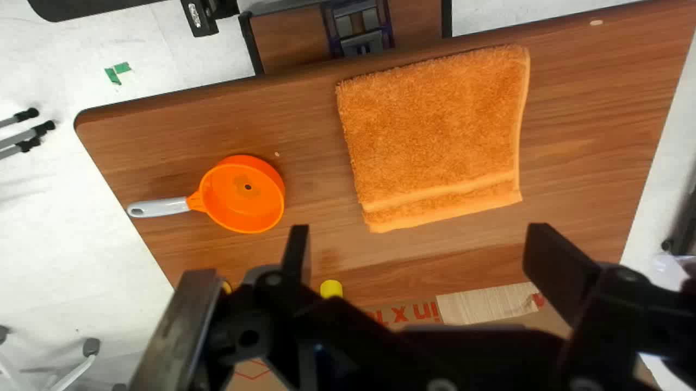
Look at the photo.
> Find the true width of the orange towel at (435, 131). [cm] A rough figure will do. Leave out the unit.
18
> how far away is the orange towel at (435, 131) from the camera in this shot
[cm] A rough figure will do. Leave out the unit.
41
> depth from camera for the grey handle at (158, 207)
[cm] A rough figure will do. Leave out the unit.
45
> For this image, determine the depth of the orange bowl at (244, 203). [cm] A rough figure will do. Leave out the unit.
46
